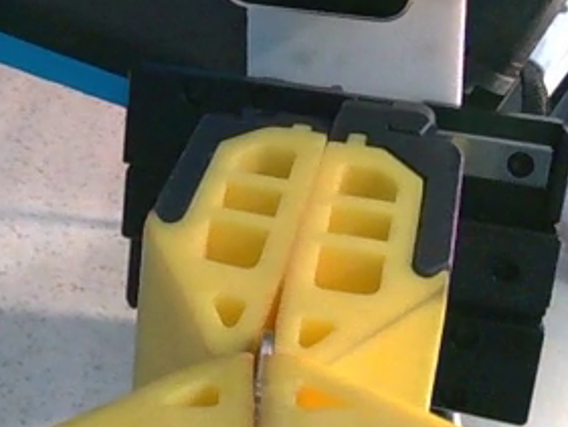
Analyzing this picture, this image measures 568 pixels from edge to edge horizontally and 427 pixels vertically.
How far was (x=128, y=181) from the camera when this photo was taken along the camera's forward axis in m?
0.186

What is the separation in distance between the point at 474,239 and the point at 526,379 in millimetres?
32

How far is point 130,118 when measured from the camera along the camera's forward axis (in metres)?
0.179

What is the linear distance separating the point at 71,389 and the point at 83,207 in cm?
15.7

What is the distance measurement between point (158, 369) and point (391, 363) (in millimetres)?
35

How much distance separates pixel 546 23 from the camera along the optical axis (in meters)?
0.237

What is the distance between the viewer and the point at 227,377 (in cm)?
8.5

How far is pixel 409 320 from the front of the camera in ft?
0.388

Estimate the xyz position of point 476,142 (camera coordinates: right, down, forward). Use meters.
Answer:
(0.043, -0.016, 0.178)

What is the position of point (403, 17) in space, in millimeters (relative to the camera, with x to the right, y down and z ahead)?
(27, -45, 179)

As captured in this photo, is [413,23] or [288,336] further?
[413,23]

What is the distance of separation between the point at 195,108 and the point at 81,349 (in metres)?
0.306

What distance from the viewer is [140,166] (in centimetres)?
18.3

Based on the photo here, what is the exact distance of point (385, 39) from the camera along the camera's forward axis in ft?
0.596

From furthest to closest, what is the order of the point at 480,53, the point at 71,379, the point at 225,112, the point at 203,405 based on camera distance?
the point at 71,379
the point at 480,53
the point at 225,112
the point at 203,405

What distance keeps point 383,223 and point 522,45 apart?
4.91 inches

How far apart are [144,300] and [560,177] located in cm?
10.0

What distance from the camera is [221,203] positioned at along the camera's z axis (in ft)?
0.452

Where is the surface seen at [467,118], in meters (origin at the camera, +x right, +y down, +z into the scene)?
(0.042, -0.022, 0.180)

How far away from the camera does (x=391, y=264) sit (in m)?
0.127

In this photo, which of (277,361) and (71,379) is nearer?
(277,361)

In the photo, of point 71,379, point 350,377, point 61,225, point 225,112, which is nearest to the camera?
point 350,377

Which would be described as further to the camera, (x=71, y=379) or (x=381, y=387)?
(x=71, y=379)
